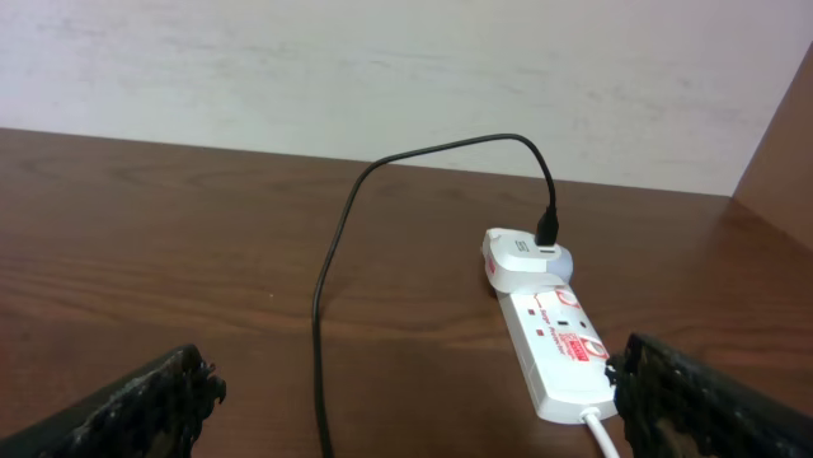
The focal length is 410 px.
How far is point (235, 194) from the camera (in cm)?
49.4
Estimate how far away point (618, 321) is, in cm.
36.8
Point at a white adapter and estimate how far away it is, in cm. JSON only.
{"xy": [560, 349], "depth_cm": 29.8}
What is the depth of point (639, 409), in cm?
8.4
